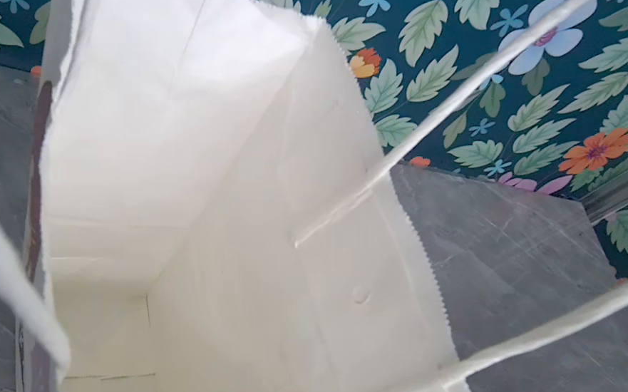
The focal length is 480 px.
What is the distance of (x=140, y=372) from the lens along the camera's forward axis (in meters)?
0.348

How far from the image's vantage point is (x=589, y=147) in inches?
32.00

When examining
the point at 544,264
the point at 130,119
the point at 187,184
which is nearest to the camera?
the point at 130,119

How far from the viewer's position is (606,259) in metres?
0.831

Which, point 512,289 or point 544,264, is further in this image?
point 544,264

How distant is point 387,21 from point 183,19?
0.404 meters

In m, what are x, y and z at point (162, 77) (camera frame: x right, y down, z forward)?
(-0.065, -0.047, 0.206)

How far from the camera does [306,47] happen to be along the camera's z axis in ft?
0.728

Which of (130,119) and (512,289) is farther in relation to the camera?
(512,289)

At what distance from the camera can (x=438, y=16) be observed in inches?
22.69

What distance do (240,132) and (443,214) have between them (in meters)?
0.482

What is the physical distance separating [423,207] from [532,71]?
7.07 inches

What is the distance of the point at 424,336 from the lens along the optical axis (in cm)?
17.5

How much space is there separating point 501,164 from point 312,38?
636mm

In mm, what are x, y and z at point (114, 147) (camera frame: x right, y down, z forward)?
(-99, -23, 228)

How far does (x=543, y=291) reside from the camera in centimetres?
71.0

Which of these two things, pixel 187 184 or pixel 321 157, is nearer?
pixel 321 157

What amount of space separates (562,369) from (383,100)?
1.221ft

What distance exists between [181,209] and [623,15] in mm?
546

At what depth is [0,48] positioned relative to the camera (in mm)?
453

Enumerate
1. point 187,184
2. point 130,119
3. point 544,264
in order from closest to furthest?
point 130,119 < point 187,184 < point 544,264

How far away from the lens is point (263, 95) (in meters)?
0.235

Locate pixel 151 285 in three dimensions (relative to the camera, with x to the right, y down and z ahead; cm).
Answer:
(-13.1, 6.6, 36.4)
